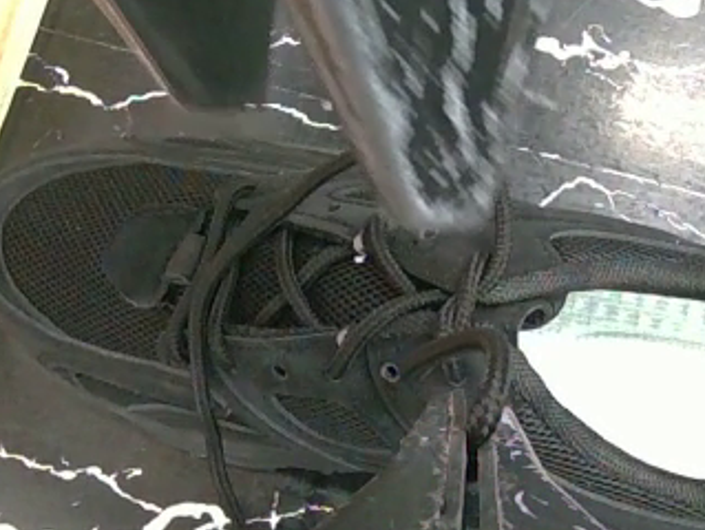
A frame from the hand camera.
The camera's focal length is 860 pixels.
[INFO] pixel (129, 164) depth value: 26.1 cm
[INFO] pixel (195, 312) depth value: 21.7 cm
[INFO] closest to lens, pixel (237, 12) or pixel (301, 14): Pixel (301, 14)
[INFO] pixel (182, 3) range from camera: 11.7 cm
